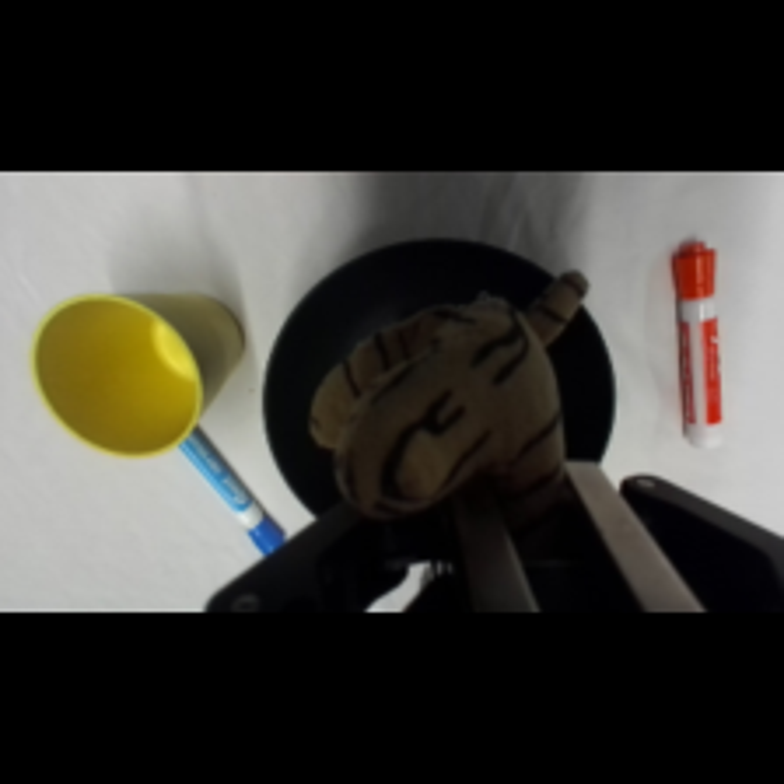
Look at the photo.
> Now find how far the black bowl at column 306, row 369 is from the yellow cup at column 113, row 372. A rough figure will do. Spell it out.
four inches
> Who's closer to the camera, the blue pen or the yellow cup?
the yellow cup
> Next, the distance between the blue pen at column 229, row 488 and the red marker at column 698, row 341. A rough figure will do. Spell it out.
twelve inches
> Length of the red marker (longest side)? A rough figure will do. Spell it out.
five inches
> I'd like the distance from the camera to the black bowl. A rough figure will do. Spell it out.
nine inches
